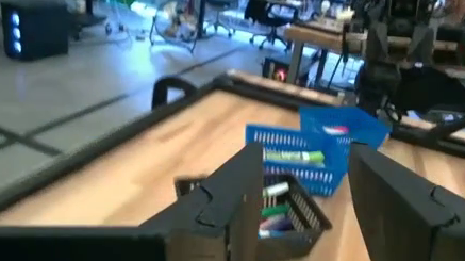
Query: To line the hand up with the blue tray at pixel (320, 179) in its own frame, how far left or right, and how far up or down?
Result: Right by 5.2 cm, then down by 22.0 cm.
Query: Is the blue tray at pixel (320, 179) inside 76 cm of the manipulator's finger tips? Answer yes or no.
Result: Yes.
